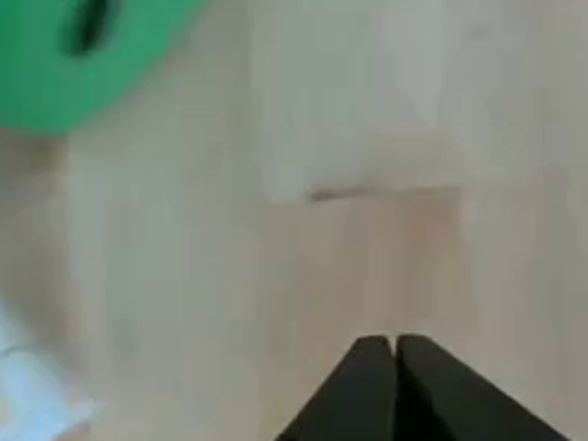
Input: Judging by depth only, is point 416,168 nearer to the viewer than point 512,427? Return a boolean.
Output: False
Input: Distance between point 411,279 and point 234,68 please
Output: approx 6.2 centimeters
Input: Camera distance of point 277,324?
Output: It's 17.5 centimeters away.
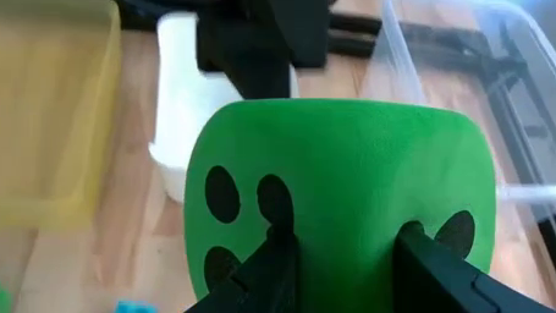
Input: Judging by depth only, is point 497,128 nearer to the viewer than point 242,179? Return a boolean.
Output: False
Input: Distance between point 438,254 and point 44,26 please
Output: approx 54.3 centimeters
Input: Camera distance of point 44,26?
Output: It's 49.5 centimeters away.
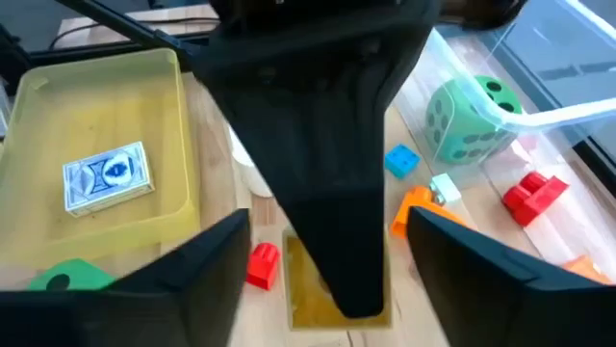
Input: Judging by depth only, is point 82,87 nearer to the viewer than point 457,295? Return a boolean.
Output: False
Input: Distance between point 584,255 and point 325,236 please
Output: approx 36.0 centimeters
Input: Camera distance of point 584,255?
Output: It's 31.0 centimeters away.
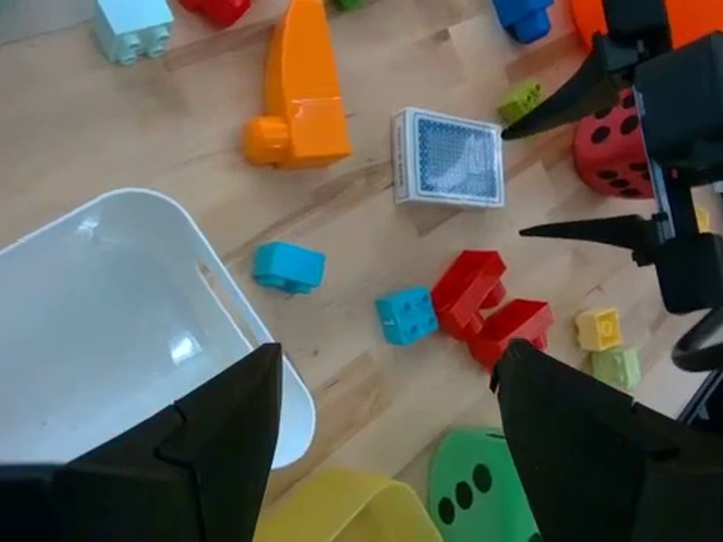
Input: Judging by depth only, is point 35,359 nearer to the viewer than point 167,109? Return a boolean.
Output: True
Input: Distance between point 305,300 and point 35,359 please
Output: approx 14.9 centimeters
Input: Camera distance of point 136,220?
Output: It's 20.8 centimeters away.
